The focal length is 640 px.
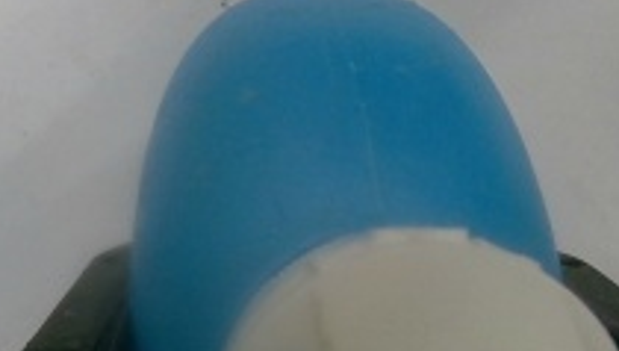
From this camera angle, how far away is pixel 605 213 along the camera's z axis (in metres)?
0.250

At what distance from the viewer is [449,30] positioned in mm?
242

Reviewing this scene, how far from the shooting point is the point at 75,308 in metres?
0.080

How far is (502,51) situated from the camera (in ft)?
0.811

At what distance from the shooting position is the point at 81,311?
0.079 m

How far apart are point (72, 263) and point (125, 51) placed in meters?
0.078

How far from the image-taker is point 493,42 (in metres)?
0.247

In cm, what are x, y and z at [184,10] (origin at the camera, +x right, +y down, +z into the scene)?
(-4.5, -5.8, 23.3)

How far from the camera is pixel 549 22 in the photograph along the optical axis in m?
0.250

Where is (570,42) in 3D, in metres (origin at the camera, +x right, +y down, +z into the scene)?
(0.097, -0.049, 0.250)

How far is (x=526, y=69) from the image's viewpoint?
248 millimetres

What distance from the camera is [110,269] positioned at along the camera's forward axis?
0.304 feet

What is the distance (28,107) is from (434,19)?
0.487 feet

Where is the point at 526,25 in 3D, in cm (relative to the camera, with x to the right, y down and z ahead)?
(8.0, -5.5, 24.9)
